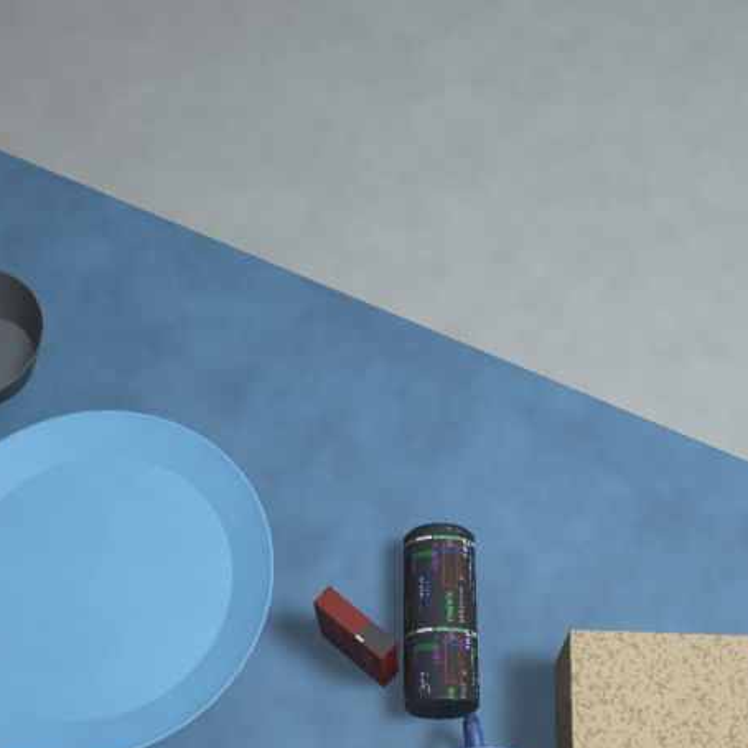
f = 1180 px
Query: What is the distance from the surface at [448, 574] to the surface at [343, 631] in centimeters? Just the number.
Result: 8.9
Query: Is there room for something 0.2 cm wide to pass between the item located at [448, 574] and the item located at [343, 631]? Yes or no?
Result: Yes
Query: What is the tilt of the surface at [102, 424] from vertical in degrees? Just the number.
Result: 61
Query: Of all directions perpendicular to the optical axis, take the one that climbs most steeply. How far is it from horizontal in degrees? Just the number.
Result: 28
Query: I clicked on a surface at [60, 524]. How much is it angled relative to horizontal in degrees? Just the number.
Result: 0
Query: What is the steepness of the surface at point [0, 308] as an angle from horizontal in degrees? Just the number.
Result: 66
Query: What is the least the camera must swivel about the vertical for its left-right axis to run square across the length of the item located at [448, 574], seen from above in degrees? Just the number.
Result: 3
